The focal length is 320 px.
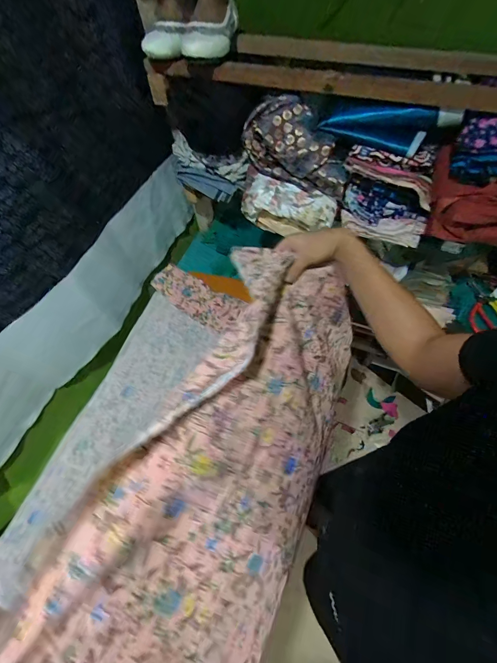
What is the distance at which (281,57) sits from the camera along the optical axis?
0.705 meters

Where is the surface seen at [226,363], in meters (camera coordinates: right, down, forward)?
(-0.026, 0.038, 0.376)

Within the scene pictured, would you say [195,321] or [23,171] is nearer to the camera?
[23,171]

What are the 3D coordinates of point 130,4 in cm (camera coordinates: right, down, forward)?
(-22.9, -63.6, 61.6)

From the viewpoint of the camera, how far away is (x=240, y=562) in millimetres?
391

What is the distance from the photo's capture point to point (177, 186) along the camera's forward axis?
94.3cm

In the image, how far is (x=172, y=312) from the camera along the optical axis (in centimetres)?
78.8

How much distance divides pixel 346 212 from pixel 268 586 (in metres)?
0.684

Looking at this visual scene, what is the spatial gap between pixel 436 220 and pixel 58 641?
2.581ft

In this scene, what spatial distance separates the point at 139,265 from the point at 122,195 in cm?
20.8

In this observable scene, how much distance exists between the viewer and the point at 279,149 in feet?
2.040

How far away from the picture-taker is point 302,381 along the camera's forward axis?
47.1 centimetres

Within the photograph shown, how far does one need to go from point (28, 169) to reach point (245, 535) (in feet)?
2.254

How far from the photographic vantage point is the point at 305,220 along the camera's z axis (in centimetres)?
67.7

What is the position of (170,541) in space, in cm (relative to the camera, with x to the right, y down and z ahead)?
(-8.6, 23.0, 34.7)

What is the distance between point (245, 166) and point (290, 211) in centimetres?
17.3

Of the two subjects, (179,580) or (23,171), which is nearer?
(179,580)

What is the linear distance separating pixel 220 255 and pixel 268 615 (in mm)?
924

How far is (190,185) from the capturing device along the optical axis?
2.690ft

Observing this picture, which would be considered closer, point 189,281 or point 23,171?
point 23,171

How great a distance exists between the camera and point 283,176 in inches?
26.24

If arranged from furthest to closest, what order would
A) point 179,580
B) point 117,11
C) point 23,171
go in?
point 117,11, point 23,171, point 179,580

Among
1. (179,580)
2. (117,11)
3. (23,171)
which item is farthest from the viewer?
(117,11)
